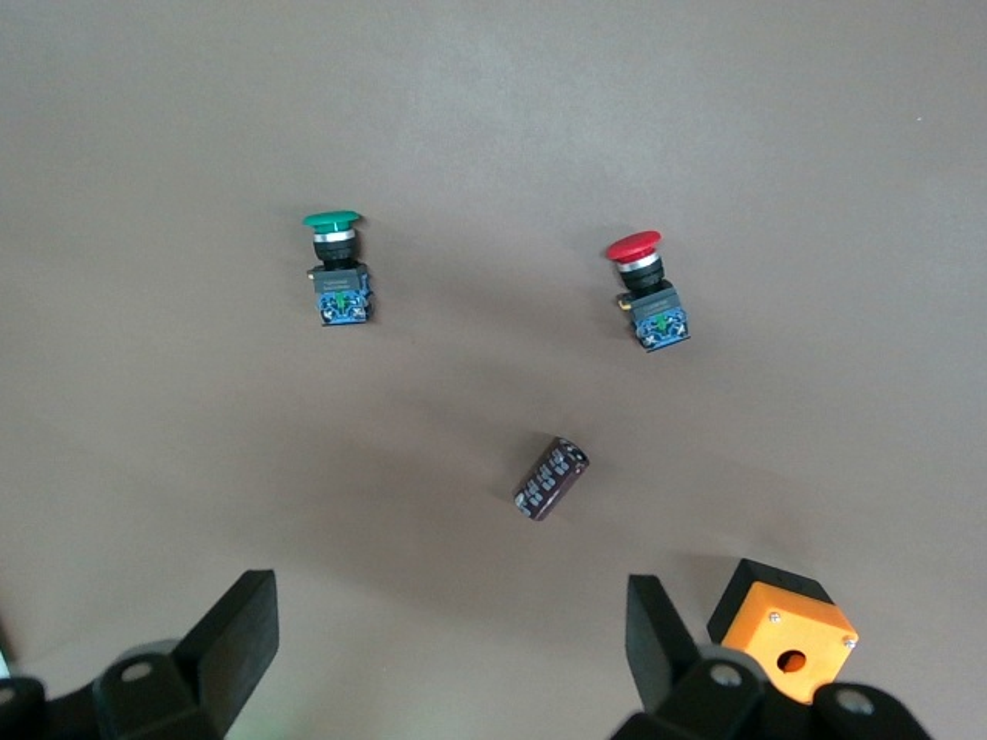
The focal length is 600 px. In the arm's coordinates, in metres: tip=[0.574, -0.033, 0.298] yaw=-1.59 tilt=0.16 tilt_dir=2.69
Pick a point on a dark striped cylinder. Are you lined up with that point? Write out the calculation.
Dark striped cylinder: at (551, 475)
Where the gripper would land: (505, 347)
Error right in the image ≈ 0.035 m
Error up in the image ≈ -0.095 m
Image right, in the arm's axes = (cos(yaw), sin(yaw)) = (cos(-1.59), sin(-1.59)) = (-0.019, -1.000)
Image up, in the arm's axes = (-sin(yaw), cos(yaw)) = (1.000, -0.019)
Move = error right × image right + error up × image up = 0.035 × (-0.019, -1.000) + (-0.095) × (1.000, -0.019) = (-0.096, -0.033) m
Goal = tip + move = (0.574, -0.033) + (-0.096, -0.033) = (0.478, -0.066) m
Length of the move = √((-0.096)² + (-0.033)²) = 0.102 m
Lined up (within 0.02 m)? 0.102 ≥ 0.02, so no
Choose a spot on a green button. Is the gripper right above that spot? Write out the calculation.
Green button: at (335, 273)
Where the gripper would land: (505, 347)
Error right in the image ≈ -0.118 m
Error up in the image ≈ 0.060 m
Image right, in the arm's axes = (cos(yaw), sin(yaw)) = (cos(-1.59), sin(-1.59)) = (-0.019, -1.000)
Image up, in the arm's axes = (-sin(yaw), cos(yaw)) = (1.000, -0.019)
Move = error right × image right + error up × image up = -0.118 × (-0.019, -1.000) + 0.060 × (1.000, -0.019) = (0.062, 0.117) m
Goal = tip + move = (0.574, -0.033) + (0.062, 0.117) = (0.636, 0.084) m
Length of the move = √(0.062² + 0.117²) = 0.132 m
Lined up (within 0.02 m)? 0.132 ≥ 0.02, so no
